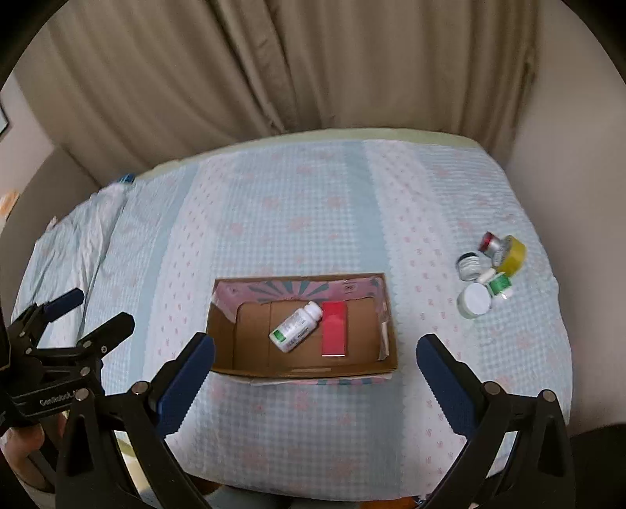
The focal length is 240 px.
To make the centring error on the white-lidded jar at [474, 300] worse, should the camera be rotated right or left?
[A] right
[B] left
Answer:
[B]
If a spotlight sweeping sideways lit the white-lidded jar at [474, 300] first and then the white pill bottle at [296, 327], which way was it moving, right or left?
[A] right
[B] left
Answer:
[B]
